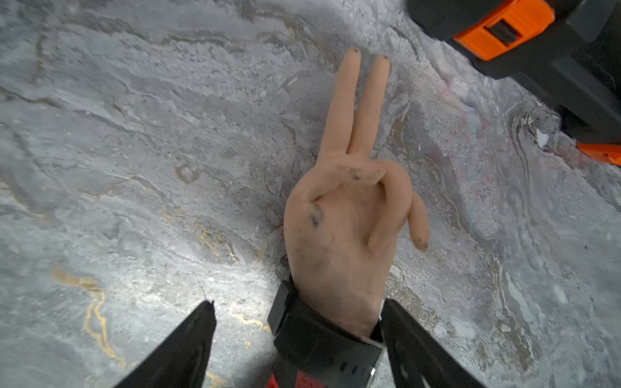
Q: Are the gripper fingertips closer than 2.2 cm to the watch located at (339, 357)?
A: no
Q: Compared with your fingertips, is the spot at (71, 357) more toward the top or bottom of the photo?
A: bottom
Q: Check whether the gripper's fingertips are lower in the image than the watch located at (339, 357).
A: no
